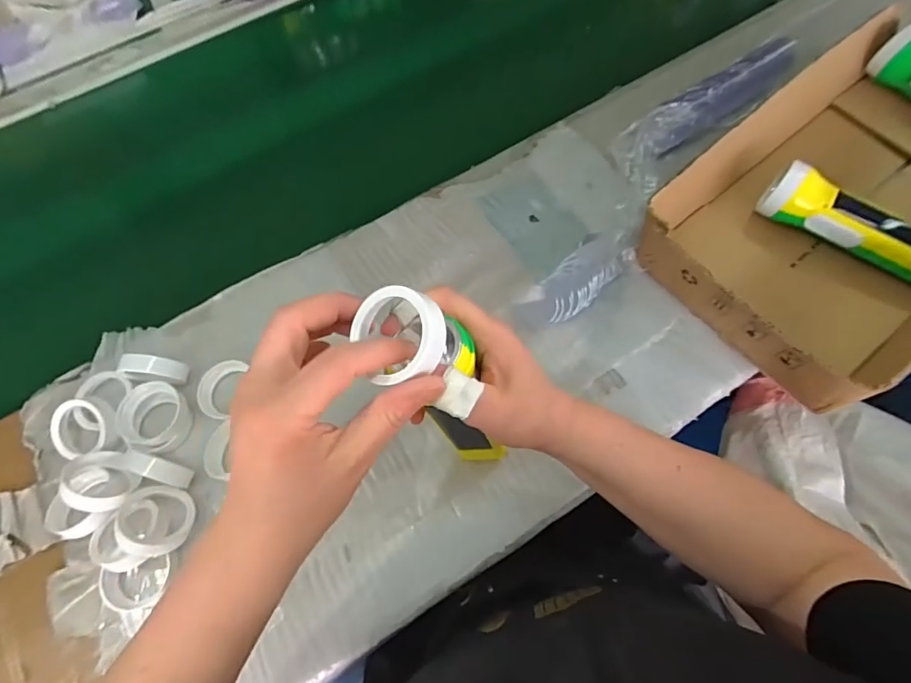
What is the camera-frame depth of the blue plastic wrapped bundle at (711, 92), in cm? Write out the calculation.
Edges: (626, 153), (796, 52)
Physical size across the line of sight ~ 21.5 cm
Size in the image = sqrt((796 - 626)**2 + (153 - 52)**2) = 198 px
Focal length ~ 480 px
Distance = focal length * physical size / size in the image = 480 * 21.5 / 198 = 52.1 cm
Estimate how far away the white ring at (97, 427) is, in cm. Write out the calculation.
Edges: (73, 398), (73, 459)
Physical size across the line of sight ~ 5.2 cm
Size in the image = 459 - 398 = 61 px
Distance = focal length * physical size / size in the image = 480 * 5.2 / 61 = 40.9 cm
